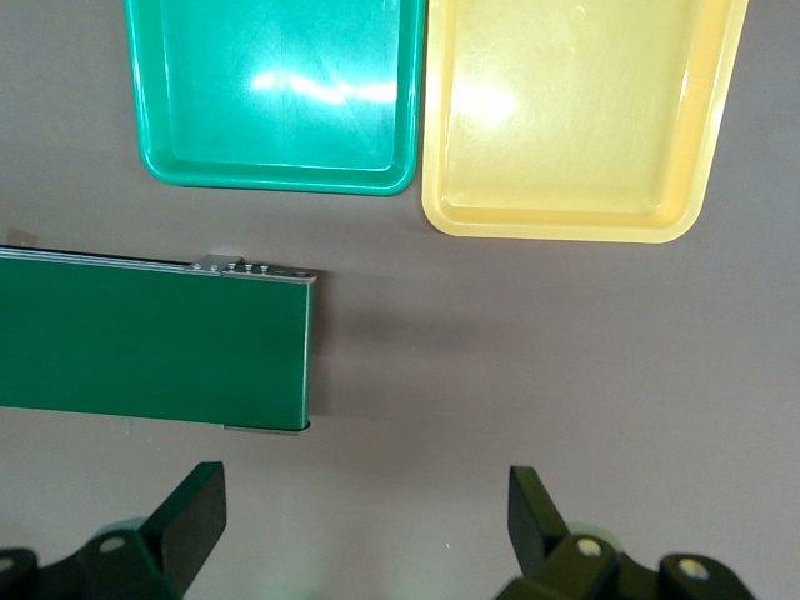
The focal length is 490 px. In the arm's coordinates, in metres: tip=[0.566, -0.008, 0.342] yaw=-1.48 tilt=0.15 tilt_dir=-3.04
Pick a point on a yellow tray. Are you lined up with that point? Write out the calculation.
Yellow tray: pixel (573, 113)
Where the gripper would land: (388, 270)
Error right in the image ≈ 0.176 m
Error up in the image ≈ 0.149 m
Image right, in the arm's axes = (cos(yaw), sin(yaw)) = (cos(-1.48), sin(-1.48)) = (0.091, -0.996)
Image up, in the arm's axes = (-sin(yaw), cos(yaw)) = (0.996, 0.091)
Move = error right · image right + error up · image up = 0.176 · (0.091, -0.996) + 0.149 · (0.996, 0.091) = (0.164, -0.162) m
Goal = tip + move = (0.566, -0.008) + (0.164, -0.162) = (0.730, -0.170) m
Length of the move = √(0.164² + (-0.162)²) = 0.231 m
Lined up (within 0.02 m)? 0.231 ≥ 0.02, so no
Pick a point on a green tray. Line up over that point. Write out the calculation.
Green tray: pixel (270, 94)
Where the gripper would land: (388, 270)
Error right in the image ≈ -0.105 m
Error up in the image ≈ 0.168 m
Image right, in the arm's axes = (cos(yaw), sin(yaw)) = (cos(-1.48), sin(-1.48)) = (0.091, -0.996)
Image up, in the arm's axes = (-sin(yaw), cos(yaw)) = (0.996, 0.091)
Move = error right · image right + error up · image up = -0.105 · (0.091, -0.996) + 0.168 · (0.996, 0.091) = (0.158, 0.120) m
Goal = tip + move = (0.566, -0.008) + (0.158, 0.120) = (0.724, 0.112) m
Length of the move = √(0.158² + 0.120²) = 0.198 m
Lined up to begin with (within 0.02 m)? 0.198 ≥ 0.02, so no
